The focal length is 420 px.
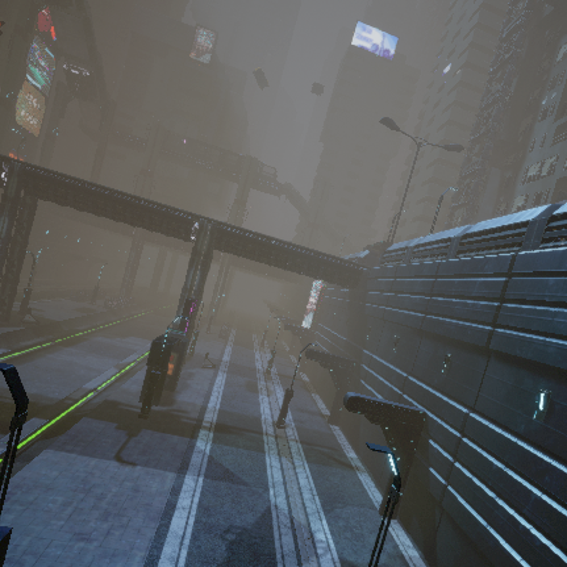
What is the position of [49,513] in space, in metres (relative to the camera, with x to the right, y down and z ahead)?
(-7.00, 6.98, 12.71)

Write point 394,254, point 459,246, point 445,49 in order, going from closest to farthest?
point 459,246 → point 394,254 → point 445,49

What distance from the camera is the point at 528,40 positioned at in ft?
148

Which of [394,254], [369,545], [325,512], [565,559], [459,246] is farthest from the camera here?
[394,254]

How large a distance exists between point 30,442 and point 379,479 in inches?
638

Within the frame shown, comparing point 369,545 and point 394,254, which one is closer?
point 369,545

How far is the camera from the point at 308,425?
91.2ft

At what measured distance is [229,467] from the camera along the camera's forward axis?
18599 millimetres

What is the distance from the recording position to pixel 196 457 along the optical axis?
18.9 metres

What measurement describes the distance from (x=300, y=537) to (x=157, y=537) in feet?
16.2

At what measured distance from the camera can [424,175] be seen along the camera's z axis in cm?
6906

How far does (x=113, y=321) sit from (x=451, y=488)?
4671 cm

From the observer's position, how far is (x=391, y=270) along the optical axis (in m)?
27.6

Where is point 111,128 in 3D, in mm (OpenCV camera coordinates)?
(-27521, -24707, 73984)

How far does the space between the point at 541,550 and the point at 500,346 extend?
6.31 metres

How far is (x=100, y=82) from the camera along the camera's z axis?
69643mm

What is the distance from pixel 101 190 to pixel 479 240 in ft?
87.1

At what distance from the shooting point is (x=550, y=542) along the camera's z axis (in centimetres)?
949

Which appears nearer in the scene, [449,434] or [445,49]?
[449,434]

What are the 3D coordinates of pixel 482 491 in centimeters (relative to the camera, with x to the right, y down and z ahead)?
(638, 667, 1240)

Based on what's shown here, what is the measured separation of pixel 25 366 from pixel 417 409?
25769 mm

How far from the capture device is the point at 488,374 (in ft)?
46.9

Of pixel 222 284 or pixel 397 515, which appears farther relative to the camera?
pixel 222 284
